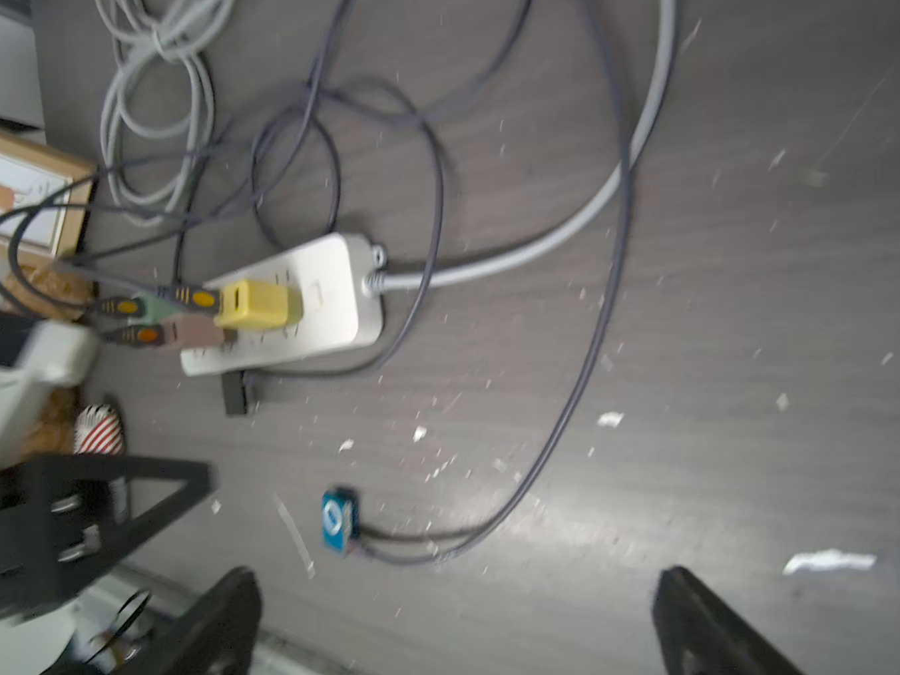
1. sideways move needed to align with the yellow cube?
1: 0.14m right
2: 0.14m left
2
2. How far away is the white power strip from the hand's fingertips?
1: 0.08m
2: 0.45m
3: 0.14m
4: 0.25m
4
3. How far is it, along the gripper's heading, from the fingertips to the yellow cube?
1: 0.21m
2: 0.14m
1
